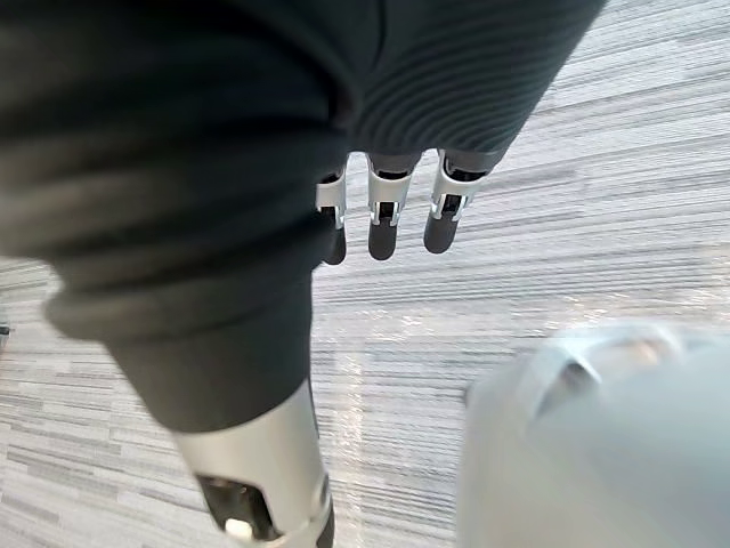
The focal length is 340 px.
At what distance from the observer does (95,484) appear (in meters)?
0.741

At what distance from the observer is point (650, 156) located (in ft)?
1.503

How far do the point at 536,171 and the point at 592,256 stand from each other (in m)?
0.144

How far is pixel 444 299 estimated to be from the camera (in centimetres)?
52.3

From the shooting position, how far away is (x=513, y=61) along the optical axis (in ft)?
0.224

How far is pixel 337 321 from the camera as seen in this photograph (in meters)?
0.583

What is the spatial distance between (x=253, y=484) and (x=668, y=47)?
71.5cm

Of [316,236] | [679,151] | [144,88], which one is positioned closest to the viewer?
[144,88]

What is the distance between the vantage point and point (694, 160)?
440 mm

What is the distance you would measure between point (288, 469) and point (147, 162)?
0.061m

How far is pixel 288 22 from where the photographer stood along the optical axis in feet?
0.153

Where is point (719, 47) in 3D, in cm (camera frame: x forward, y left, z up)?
(44.7, -49.1, 32.6)

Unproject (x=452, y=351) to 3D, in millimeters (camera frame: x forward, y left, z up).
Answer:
(505, -140, -91)

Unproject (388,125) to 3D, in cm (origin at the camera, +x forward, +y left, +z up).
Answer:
(8.3, -0.8, 3.9)

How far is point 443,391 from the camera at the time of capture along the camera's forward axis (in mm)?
500

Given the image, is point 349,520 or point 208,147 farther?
point 349,520

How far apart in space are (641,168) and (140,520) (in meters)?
1.036

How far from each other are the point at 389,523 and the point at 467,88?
56.7 centimetres

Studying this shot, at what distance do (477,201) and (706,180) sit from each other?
0.276 m

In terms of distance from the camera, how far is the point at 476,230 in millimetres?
524

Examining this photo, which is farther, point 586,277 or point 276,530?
point 586,277

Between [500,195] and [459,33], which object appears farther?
[500,195]

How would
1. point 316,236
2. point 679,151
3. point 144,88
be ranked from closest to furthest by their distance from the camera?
point 144,88
point 316,236
point 679,151
